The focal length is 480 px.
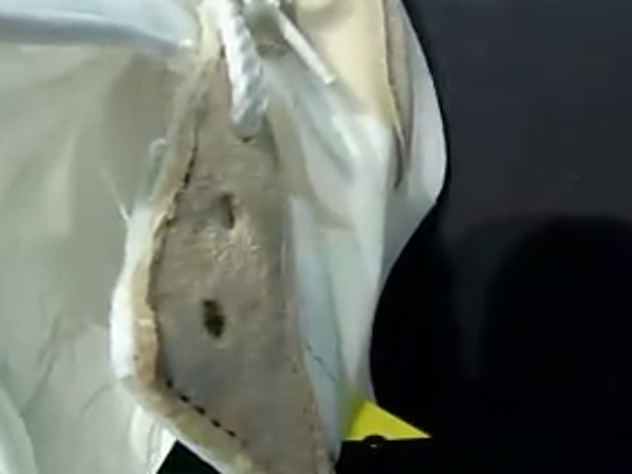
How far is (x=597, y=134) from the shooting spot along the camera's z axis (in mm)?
130

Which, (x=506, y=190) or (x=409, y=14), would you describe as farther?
(x=409, y=14)

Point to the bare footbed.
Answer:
(231, 317)

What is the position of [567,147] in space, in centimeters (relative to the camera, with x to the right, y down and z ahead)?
(8.0, -2.8, 13.4)

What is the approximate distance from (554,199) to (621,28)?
7.0 centimetres

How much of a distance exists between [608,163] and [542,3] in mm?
64

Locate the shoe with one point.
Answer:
(21, 244)

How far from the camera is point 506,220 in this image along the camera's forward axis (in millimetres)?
139

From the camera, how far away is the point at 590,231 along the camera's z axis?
128 millimetres

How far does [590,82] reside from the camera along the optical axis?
0.436 ft

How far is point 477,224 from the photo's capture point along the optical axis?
14.3 centimetres

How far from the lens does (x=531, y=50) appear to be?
5.60 inches

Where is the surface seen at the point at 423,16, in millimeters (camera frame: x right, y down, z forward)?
(40, -82, 160)

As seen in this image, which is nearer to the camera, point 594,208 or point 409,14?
point 594,208

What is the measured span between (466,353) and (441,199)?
4.9cm

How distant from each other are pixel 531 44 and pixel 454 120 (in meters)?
0.04

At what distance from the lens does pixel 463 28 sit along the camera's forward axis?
15.3cm

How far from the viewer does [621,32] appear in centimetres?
12.9
